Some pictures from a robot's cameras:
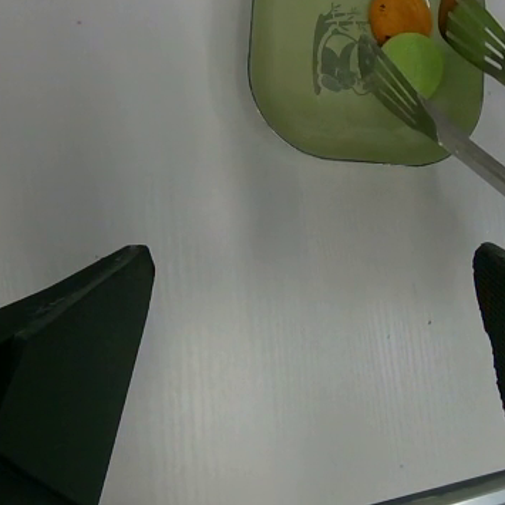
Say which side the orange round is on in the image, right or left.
right
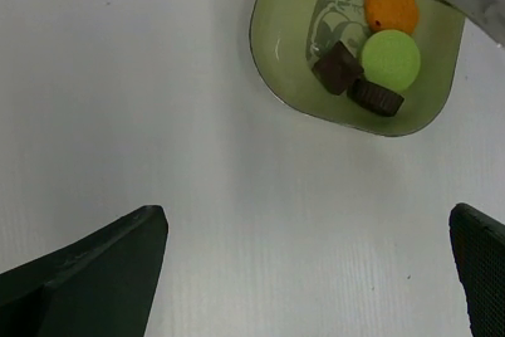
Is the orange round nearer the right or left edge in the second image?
right
